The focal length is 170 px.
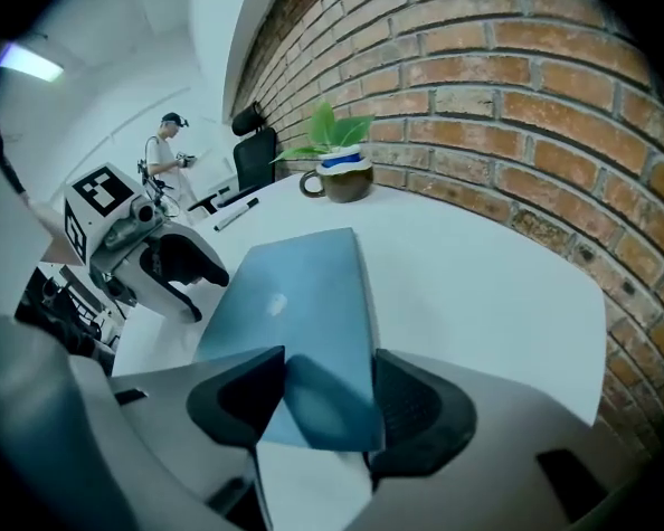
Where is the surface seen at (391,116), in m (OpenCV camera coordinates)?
(0.135, -0.337, 0.300)

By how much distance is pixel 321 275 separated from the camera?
0.450ft

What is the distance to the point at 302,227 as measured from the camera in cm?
26.3

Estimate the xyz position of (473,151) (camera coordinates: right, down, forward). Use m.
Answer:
(0.249, -0.203, 0.214)

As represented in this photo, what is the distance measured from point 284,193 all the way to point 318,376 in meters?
0.439

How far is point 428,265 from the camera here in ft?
0.503

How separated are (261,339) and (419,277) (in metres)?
0.144

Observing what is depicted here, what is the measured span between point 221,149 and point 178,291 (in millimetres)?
2519

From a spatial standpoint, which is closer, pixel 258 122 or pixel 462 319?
pixel 462 319

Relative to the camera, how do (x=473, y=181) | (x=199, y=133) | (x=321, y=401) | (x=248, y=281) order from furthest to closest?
(x=199, y=133) → (x=473, y=181) → (x=248, y=281) → (x=321, y=401)

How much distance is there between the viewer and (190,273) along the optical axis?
184mm

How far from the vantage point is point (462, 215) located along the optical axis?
20.1 centimetres

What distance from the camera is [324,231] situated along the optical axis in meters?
0.177

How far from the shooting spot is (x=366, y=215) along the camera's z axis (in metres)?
0.248

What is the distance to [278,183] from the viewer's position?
1.754 ft

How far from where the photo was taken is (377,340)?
112 millimetres

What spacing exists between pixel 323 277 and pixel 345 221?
135 mm

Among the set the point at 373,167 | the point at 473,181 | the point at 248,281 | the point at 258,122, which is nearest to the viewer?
the point at 248,281

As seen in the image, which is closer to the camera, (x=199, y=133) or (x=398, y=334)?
(x=398, y=334)

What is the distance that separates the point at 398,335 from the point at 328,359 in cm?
5.3

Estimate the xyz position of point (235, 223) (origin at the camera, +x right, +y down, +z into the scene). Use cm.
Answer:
(-22.7, -10.1, 36.2)

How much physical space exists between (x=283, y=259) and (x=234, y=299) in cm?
5.8

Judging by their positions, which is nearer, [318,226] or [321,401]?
[321,401]
